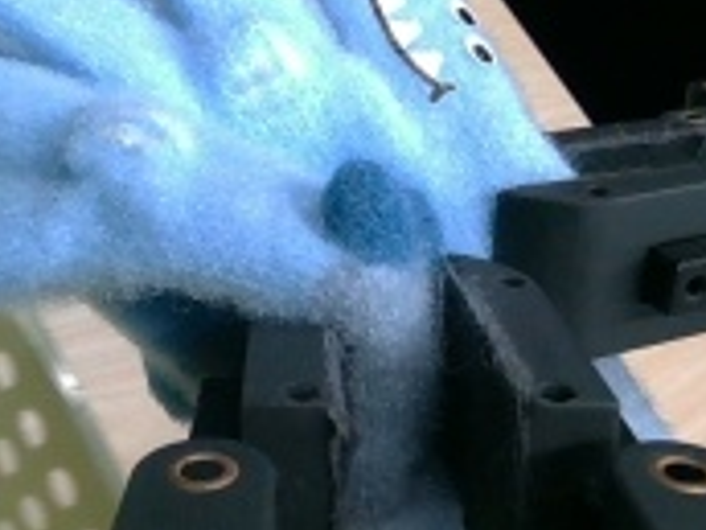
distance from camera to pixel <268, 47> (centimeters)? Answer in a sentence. Pixel <268, 47> lies at roughly 10.0 centimeters from the camera.
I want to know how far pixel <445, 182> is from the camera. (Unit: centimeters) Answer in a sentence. Along the camera's viewing axis, pixel <445, 182> is 11.2 centimeters out.
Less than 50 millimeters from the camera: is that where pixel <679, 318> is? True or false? false
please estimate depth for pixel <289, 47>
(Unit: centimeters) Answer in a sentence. Looking through the camera, pixel <289, 47> is about 10.1 centimeters away.
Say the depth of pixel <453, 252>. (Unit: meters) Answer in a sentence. Along the camera's viewing axis, pixel <453, 252> is 0.108 meters out.
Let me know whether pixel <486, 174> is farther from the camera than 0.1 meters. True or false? true
